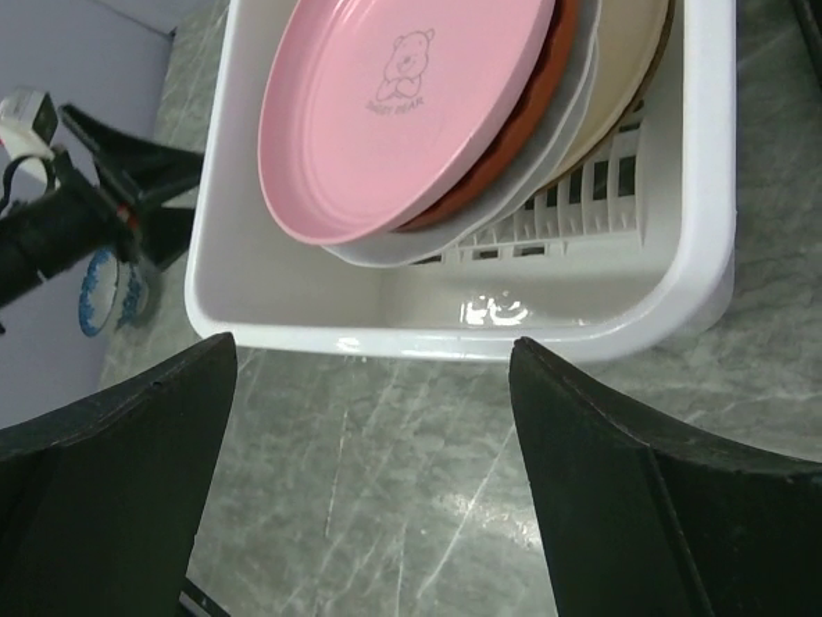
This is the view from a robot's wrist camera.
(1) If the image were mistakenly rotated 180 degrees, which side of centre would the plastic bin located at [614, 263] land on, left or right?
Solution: left
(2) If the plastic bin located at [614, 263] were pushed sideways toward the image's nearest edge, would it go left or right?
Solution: right
